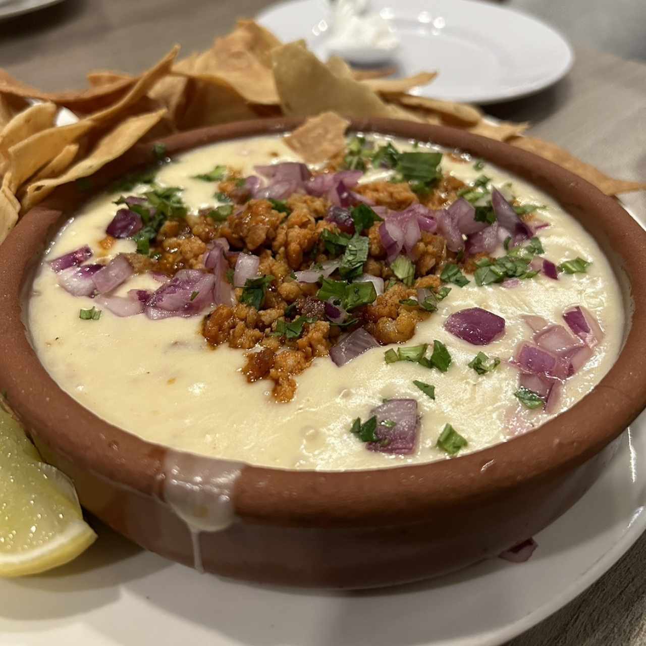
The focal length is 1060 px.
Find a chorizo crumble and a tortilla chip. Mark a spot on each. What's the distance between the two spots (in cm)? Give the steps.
Chorizo crumble: pixel (315, 250), depth ≈ 28.3 cm
Tortilla chip: pixel (96, 156), depth ≈ 30.7 cm
Difference across the image ≈ 7.0 cm
Depth difference = 30.7 - 28.3 = 2.4 cm
Straight-line distance = √(difference across the image² + depth difference²) = √(7.0² + 2.4²) = 7.4 cm
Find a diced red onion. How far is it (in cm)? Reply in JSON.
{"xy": [182, 295], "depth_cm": 27.0}
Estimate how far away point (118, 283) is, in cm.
27.9
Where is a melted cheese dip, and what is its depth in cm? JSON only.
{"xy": [327, 394], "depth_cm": 24.5}
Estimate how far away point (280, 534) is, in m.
0.223
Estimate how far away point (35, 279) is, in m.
0.279
